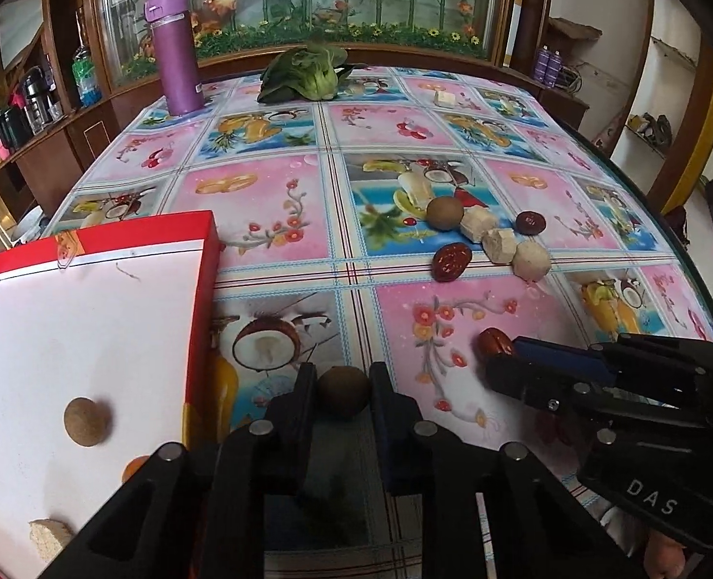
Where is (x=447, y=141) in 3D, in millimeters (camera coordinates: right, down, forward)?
(101, -162, 289)

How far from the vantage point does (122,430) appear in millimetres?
95

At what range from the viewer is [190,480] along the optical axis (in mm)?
58

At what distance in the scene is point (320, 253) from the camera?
0.579 feet

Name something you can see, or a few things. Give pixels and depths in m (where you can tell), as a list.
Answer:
- tan ball (87,420)
- round brown fruit (343,394): 0.108 m
- tabletop (271,205): 0.202 m
- red tray (198,317): 0.118 m

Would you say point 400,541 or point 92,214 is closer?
point 400,541

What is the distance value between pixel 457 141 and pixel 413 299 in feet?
0.754

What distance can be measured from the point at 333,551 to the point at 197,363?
96 mm

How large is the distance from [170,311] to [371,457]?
0.125 m

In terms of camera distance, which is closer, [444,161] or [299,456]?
[299,456]

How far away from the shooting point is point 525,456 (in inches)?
2.43

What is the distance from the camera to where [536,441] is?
0.112 meters

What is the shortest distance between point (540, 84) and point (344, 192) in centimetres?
153.5

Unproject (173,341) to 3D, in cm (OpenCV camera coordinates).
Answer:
(-9.2, 2.6, 12.9)

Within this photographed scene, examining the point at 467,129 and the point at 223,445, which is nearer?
the point at 223,445

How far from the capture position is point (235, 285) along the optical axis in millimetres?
159

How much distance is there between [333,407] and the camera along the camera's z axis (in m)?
0.109

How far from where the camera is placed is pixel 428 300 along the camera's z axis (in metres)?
0.160
